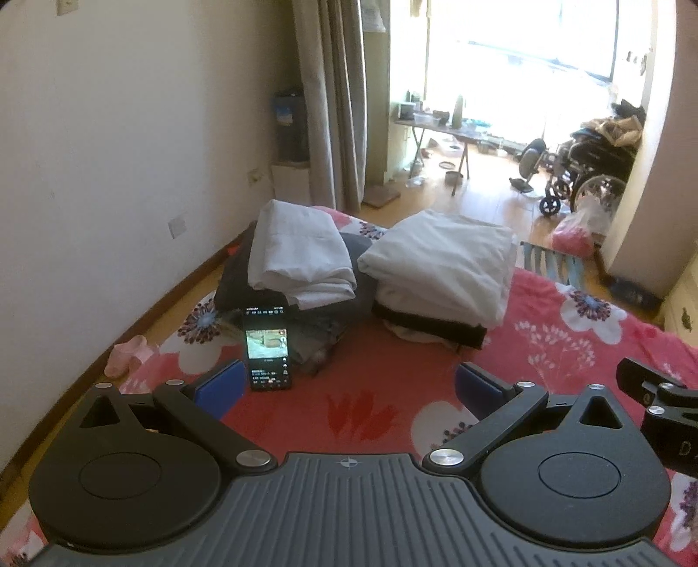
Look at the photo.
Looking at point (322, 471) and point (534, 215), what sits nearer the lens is point (322, 471).
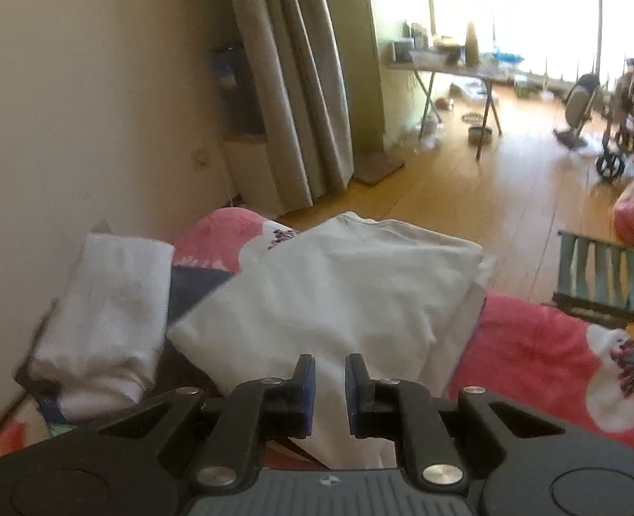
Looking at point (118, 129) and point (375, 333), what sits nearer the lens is point (375, 333).
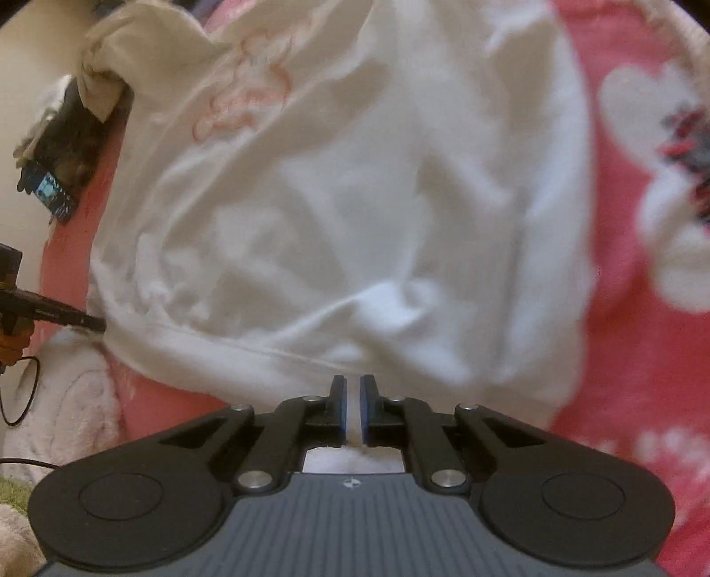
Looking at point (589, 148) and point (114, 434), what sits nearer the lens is point (589, 148).
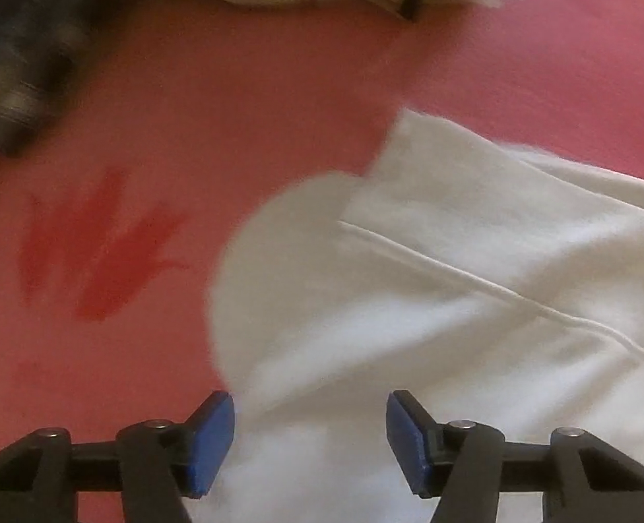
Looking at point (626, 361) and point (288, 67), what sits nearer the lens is point (626, 361).
